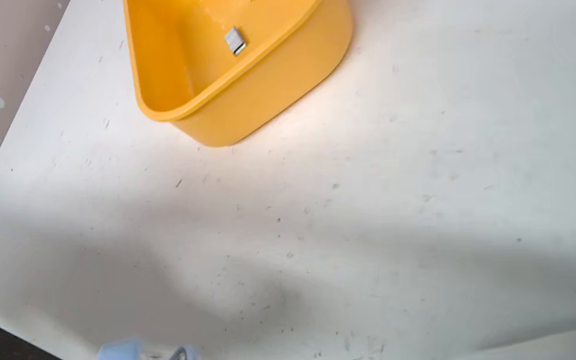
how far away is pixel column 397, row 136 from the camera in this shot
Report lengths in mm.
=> 251 millimetres, roughly.
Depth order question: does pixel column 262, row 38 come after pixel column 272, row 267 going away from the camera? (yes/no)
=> Yes
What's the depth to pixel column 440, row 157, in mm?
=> It's about 234 millimetres away.
